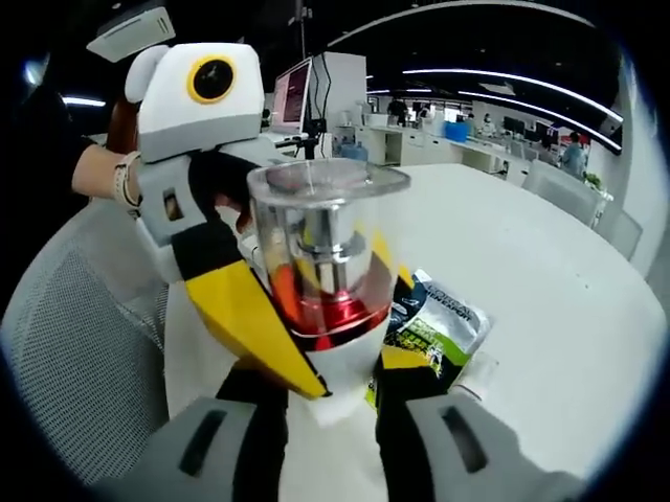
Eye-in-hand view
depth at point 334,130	383.3 cm.
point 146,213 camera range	6.7 cm.
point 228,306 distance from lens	6.0 cm.
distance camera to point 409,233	34.9 cm.
